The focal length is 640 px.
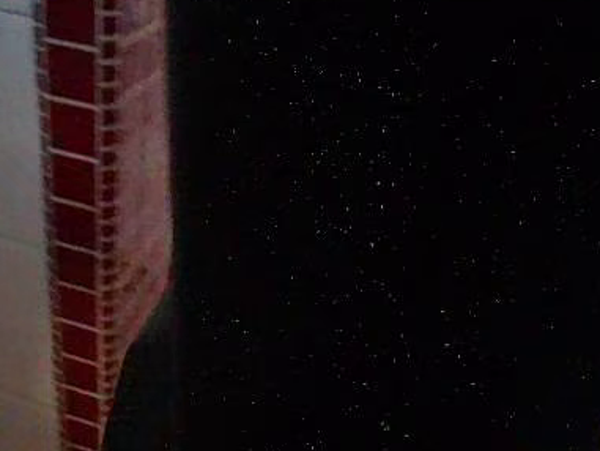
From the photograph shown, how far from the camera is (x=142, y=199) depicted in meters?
0.597

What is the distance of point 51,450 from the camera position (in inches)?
30.26

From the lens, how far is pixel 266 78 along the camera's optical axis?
0.171ft

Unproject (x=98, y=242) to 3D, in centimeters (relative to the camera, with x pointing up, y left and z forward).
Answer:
(-1.4, 17.5, 54.7)

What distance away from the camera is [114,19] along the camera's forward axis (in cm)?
44.0

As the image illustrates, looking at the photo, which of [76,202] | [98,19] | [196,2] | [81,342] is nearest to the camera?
[196,2]

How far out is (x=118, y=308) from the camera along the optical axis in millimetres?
607

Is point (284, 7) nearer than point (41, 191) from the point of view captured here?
Yes

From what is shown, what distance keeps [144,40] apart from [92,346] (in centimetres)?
30.3

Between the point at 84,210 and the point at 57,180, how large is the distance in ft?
0.110

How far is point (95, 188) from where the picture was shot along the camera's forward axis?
0.516 metres

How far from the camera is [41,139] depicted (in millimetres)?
507

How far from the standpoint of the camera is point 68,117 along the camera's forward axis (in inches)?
19.04

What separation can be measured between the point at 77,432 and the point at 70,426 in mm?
11

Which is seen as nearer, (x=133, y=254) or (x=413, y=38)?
(x=413, y=38)

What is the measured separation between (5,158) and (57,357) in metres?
0.222

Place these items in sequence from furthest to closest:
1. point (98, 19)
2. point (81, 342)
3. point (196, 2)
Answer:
1. point (81, 342)
2. point (98, 19)
3. point (196, 2)

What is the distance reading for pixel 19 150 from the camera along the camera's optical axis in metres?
0.528

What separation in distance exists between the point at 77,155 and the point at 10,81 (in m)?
0.081

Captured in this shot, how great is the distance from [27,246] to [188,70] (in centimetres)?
59.1

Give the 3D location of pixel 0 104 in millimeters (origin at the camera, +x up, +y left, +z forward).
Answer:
(99, 248, 506)

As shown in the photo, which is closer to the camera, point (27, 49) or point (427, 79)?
point (427, 79)

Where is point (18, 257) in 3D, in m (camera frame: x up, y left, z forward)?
(-0.032, 0.271, 0.601)
